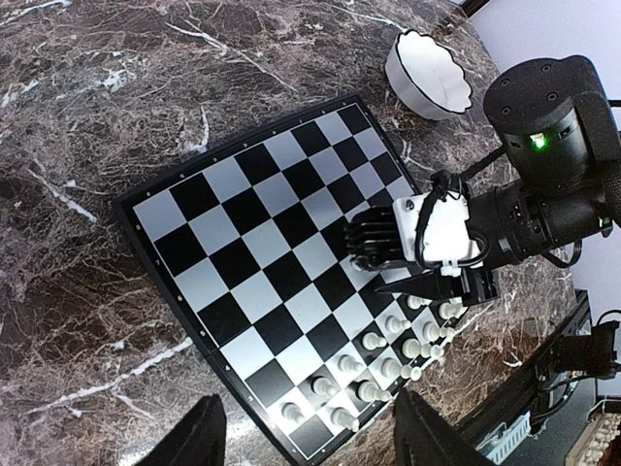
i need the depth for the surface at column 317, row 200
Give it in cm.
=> 30.1cm
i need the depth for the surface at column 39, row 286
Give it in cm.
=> 20.7cm
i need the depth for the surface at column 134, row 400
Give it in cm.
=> 21.9cm
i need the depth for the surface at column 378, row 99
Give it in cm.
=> 38.8cm
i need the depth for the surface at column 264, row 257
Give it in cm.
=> 27.1cm
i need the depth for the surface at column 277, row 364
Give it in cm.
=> 25.5cm
